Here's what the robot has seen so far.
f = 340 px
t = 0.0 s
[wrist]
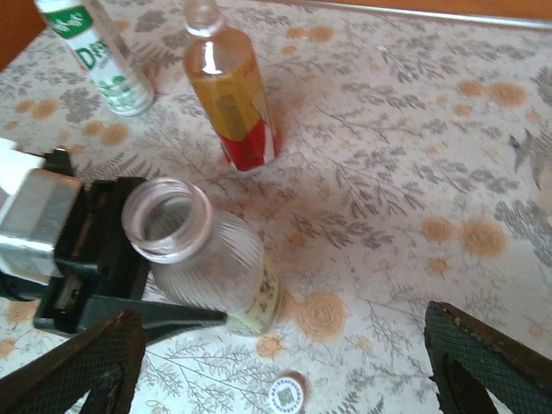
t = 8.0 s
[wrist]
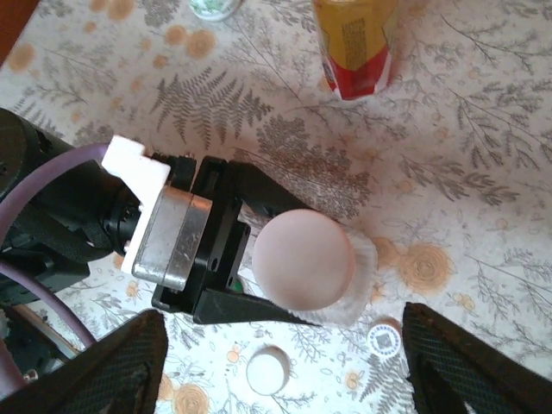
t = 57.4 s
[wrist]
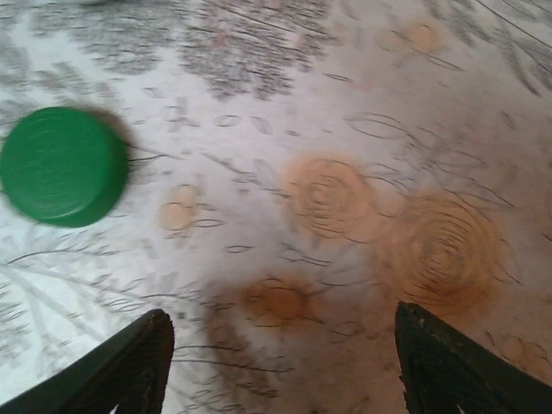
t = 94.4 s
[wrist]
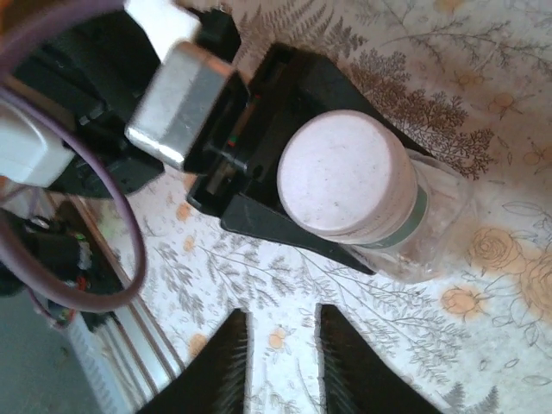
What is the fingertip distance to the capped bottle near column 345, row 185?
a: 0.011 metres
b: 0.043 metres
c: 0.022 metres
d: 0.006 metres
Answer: b: 0.043 metres
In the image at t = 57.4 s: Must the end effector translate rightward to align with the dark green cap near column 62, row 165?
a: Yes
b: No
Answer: b: No
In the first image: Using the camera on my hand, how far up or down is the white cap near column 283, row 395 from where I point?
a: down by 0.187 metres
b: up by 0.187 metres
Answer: a: down by 0.187 metres
